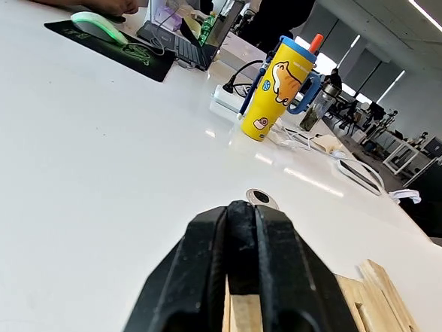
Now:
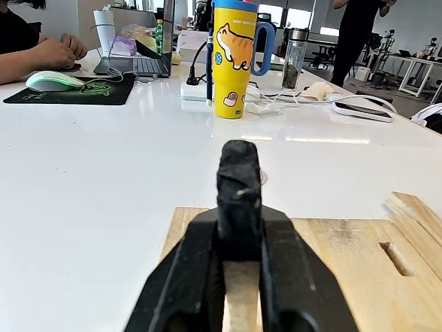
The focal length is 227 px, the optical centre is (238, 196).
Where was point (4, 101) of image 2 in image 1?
[45, 24]
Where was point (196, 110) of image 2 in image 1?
[221, 115]
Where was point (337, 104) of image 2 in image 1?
[341, 162]
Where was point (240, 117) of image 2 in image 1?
[261, 141]
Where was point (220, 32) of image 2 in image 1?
[278, 66]
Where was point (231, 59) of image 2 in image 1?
[276, 92]
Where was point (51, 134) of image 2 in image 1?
[91, 85]
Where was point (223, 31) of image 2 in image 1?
[281, 66]
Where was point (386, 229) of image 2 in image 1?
[360, 291]
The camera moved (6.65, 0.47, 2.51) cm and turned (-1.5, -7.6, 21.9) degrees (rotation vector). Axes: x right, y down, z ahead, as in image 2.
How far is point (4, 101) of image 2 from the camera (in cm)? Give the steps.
In image 1: (45, 24)
Lens distortion: small
Without the rotation = (45, 24) rotated by (1.5, 7.6, -21.9) degrees = (45, 106)
Shift in x = 45 − 4 = 41 px
Pixels from centre = 45 − 238 = -193 px
Depth = (focal length × move right − pixels from centre × move ahead) / shift = (227 × 6.65 − (-193) × 2.51) / 41 = (1509.55 − (-484.43)) / 41 = 1993.98 / 41 = 48.6 cm
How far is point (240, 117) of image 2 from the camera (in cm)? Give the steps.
In image 1: (261, 141)
Lens distortion: small
Without the rotation = (261, 141) rotated by (1.5, 7.6, -21.9) degrees = (267, 123)
Shift in x = 267 − 240 = 27 px
Pixels from centre = 267 − 238 = 29 px
Depth = (focal length × move right − pixels from centre × move ahead) / shift = (227 × 6.65 − 29 × 2.51) / 27 = (1509.55 − 72.79) / 27 = 1436.76 / 27 = 53.2 cm
